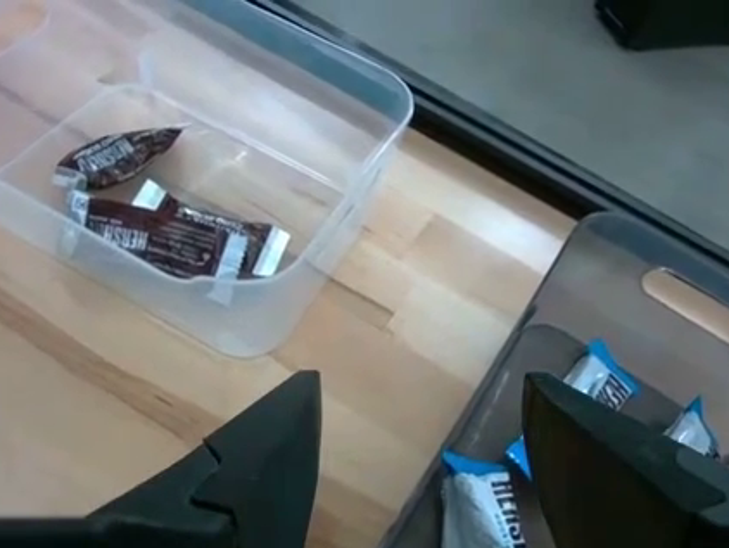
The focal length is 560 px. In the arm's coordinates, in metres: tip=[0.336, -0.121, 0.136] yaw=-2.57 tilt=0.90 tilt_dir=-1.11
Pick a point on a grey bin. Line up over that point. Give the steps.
Grey bin: pixel (697, 398)
Spot straight below the gripper: (362, 530)
Gap right in the picture ≈ 0.162 m
Gap up in the picture ≈ 0.062 m
Picture right, in the arm's axes = (cos(yaw), sin(yaw)) = (cos(-2.57), sin(-2.57)) = (-0.841, -0.541)
Picture up, in the arm's axes = (-sin(yaw), cos(yaw)) = (0.541, -0.841)
Move = gap right · picture right + gap up · picture up = 0.162 · (-0.841, -0.541) + 0.062 · (0.541, -0.841) = (-0.103, -0.140) m
Target = tip + move = (0.336, -0.121) + (-0.103, -0.140) = (0.233, -0.261) m
Distance to move = √((-0.103)² + (-0.140)²) = 0.174 m
Lined up before moving (within 0.02 m)? 0.174 ≥ 0.02, so no
